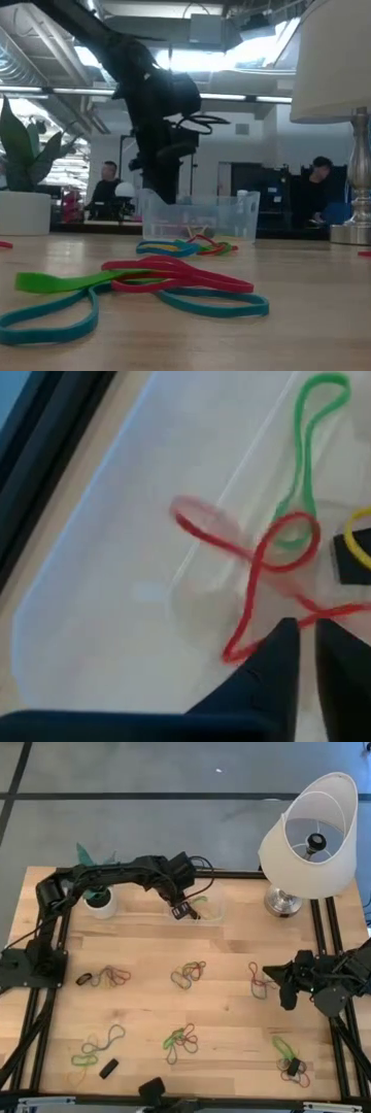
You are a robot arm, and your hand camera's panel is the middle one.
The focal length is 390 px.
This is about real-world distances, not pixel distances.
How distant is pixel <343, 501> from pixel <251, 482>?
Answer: approx 0.040 m
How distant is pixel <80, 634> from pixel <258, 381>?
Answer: approx 0.137 m
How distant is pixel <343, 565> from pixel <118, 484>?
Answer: approx 0.104 m
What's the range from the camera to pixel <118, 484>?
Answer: Depth: 0.181 m.
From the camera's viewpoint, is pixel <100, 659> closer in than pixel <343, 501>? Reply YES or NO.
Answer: NO.
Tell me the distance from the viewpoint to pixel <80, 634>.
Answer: 0.183 m.
